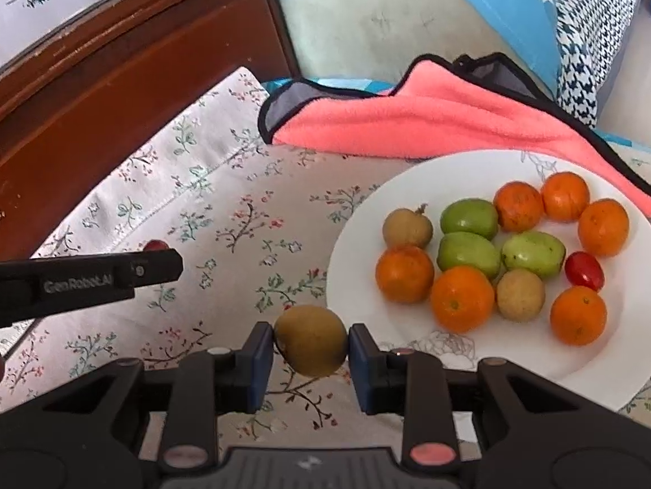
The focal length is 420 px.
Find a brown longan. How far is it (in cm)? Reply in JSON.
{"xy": [310, 340], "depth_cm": 13.4}
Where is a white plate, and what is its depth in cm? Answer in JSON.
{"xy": [642, 306], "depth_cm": 16.9}
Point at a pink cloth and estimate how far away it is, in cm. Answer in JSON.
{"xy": [427, 125], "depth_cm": 30.9}
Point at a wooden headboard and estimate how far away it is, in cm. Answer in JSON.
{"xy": [88, 80], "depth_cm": 32.5}
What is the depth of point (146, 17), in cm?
32.9
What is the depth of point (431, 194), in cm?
27.4
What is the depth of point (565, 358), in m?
0.17
